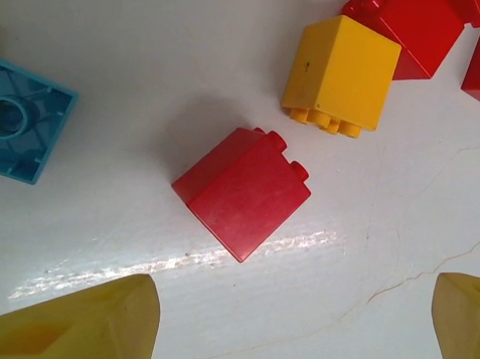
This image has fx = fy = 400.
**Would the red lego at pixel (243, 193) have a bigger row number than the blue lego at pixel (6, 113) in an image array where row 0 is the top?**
yes

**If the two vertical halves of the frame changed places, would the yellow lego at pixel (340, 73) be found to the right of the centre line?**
no

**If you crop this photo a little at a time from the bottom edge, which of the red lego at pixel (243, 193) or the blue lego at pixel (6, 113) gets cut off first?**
the red lego

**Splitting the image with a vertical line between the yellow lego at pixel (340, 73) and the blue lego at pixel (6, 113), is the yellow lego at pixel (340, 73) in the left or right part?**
right

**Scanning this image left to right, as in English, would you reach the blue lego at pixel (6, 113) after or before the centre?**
before

